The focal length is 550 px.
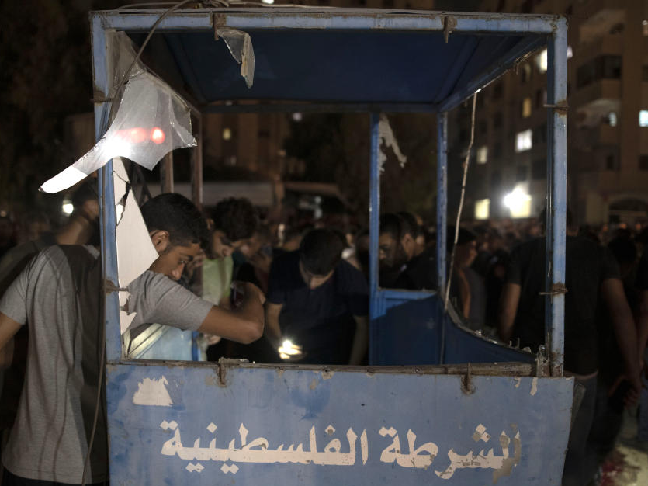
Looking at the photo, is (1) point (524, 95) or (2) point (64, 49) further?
(1) point (524, 95)

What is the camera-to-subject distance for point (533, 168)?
34.1 metres

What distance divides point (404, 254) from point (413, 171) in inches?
990

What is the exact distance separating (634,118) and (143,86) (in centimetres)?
3041

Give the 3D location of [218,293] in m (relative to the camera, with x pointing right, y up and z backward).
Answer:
(-0.88, -0.42, -4.57)

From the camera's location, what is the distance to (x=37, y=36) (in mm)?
19621

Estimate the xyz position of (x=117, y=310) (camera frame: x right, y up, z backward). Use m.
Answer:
(-0.77, -0.25, -2.03)

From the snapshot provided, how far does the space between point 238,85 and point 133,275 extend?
78.1 inches

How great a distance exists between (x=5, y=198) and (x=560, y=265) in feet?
76.7

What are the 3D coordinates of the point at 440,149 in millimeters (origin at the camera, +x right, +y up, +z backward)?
(881, 708, -4115)

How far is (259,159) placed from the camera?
5200cm

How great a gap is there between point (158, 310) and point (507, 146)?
38.5m

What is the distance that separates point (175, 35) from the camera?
2.71 metres

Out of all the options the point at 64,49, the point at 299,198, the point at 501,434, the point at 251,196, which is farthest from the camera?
the point at 299,198

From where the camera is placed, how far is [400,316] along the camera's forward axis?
4.22 m

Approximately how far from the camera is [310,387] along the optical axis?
6.57 feet

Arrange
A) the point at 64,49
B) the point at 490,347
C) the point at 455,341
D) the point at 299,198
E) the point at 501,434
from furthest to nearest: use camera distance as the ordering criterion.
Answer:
the point at 299,198 > the point at 64,49 > the point at 455,341 > the point at 490,347 > the point at 501,434

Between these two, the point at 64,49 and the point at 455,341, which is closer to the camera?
the point at 455,341

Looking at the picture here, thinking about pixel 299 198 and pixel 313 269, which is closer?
pixel 313 269

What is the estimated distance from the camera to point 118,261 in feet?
6.71

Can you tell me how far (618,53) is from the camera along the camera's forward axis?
26.9 meters

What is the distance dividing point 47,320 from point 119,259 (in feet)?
1.27

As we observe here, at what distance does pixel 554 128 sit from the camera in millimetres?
2053
